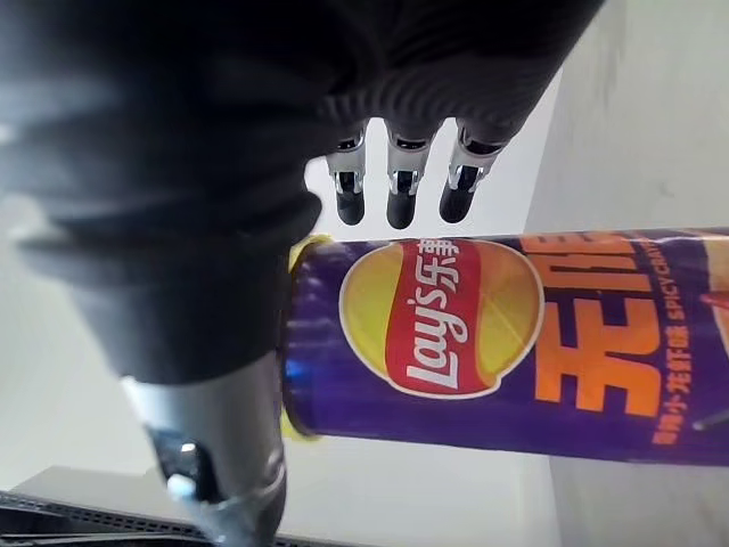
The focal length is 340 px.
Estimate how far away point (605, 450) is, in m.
0.078
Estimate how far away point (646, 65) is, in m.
0.284
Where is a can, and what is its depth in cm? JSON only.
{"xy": [560, 344], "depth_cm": 7.7}
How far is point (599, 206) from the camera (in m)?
0.361
